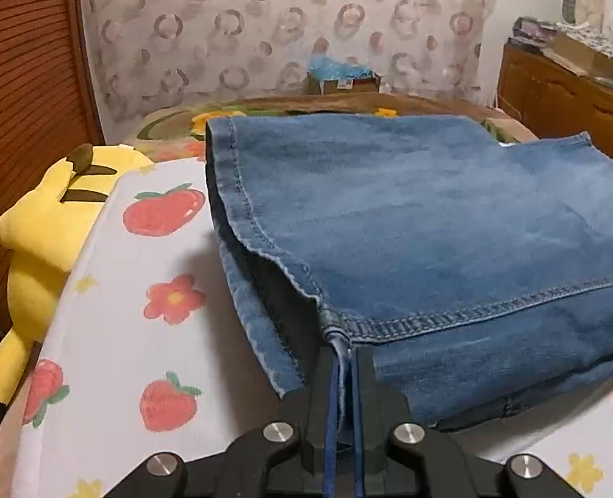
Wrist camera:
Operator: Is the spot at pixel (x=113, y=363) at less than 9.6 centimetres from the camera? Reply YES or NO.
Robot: NO
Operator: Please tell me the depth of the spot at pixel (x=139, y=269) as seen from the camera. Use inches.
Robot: 10.1
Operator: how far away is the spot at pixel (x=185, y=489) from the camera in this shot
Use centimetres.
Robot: 6.2
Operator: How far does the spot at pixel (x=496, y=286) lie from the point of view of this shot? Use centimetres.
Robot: 17.3
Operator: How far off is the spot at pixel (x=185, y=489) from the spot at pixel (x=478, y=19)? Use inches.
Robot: 87.3
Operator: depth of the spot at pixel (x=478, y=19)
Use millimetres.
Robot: 1624
